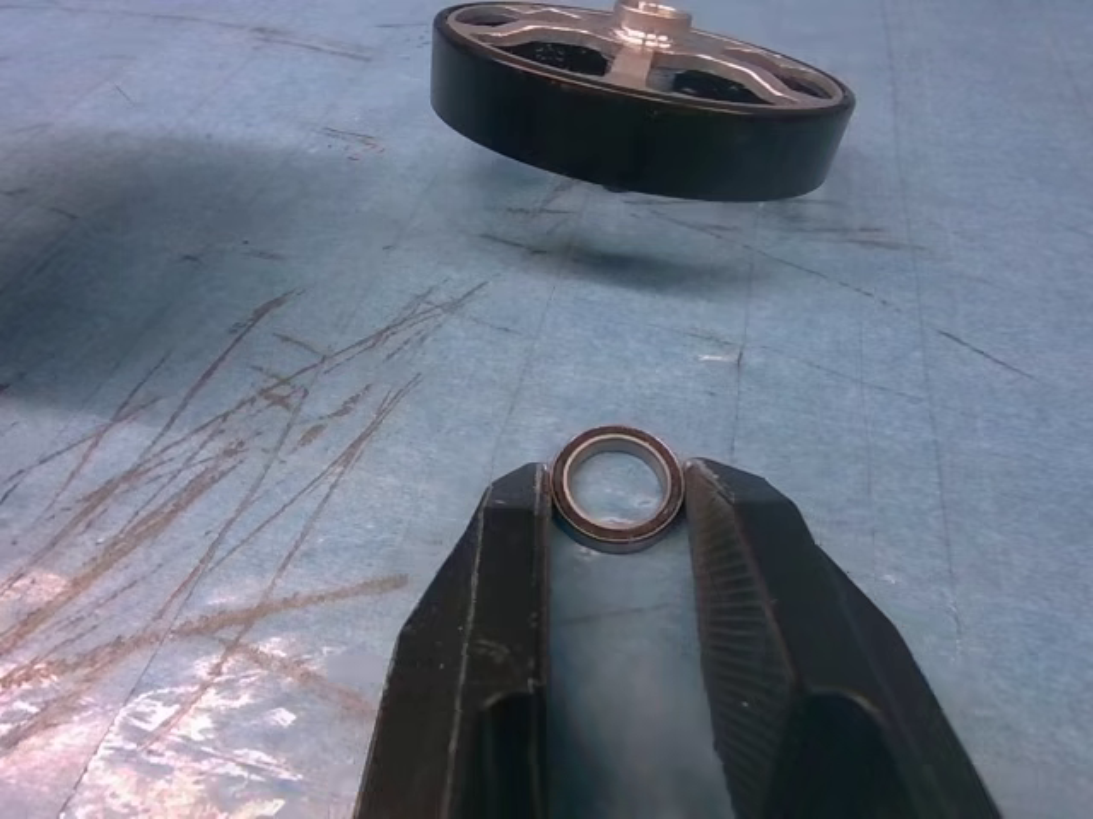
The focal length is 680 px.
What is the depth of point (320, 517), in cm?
10.5
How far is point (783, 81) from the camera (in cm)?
14.4
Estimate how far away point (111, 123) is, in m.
0.178
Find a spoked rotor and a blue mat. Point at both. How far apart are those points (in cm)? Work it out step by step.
Spoked rotor: pixel (641, 94), depth ≈ 11.1 cm
Blue mat: pixel (207, 342), depth ≈ 12.8 cm
Offset across the image ≈ 9.0 cm
Depth offset = 12.8 - 11.1 = 1.7 cm
Distance = √(offset across the image² + depth offset²) = √(9.0² + 1.7²) = 9.2 cm
